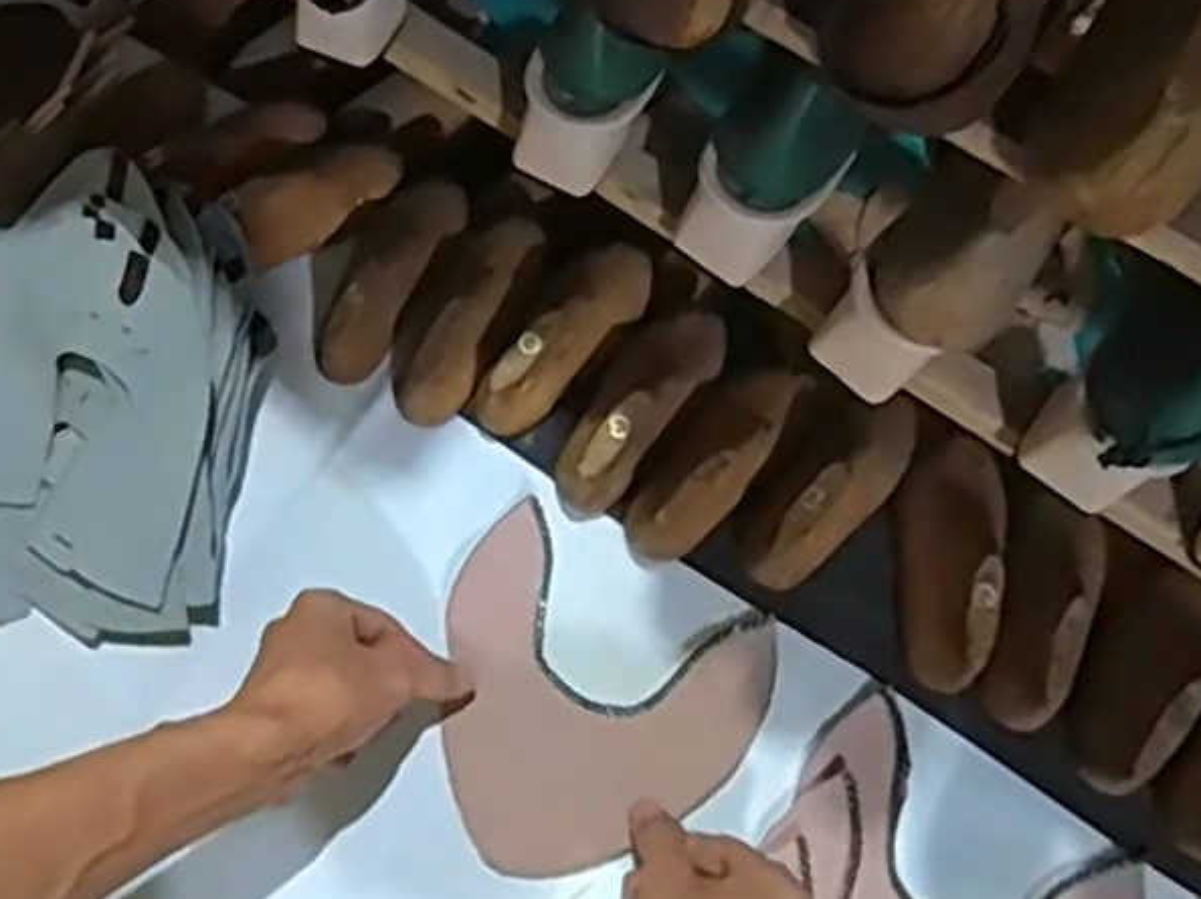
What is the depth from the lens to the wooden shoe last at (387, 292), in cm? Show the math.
Edges: (445, 179), (325, 379)
Actual span across the line of sight: about 13.3 cm
Span in the image = sqrt((445 - 325)^2 + (379 - 179)^2) = 233 px
Focal length: about 1210 px
Distance from the camera = focal length * actual span / span in the image = 1210 * 13.3 / 233 = 69.1 cm
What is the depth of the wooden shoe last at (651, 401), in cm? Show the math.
Edges: (716, 313), (562, 506)
Actual span across the line of sight: about 13.4 cm
Span in the image = sqrt((716 - 562)^2 + (506 - 313)^2) = 247 px
Distance from the camera = focal length * actual span / span in the image = 1210 * 13.4 / 247 = 65.6 cm
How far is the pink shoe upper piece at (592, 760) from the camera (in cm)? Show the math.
Edges: (531, 496), (531, 879)
Actual span across the line of sight: about 19.5 cm
Span in the image = 879 - 496 = 383 px
Distance from the camera = focal length * actual span / span in the image = 1210 * 19.5 / 383 = 61.6 cm
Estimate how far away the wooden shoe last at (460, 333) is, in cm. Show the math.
Edges: (517, 214), (404, 420)
Actual span across the line of sight: about 13.2 cm
Span in the image = sqrt((517 - 404)^2 + (420 - 214)^2) = 235 px
Distance from the camera = focal length * actual span / span in the image = 1210 * 13.2 / 235 = 68.0 cm
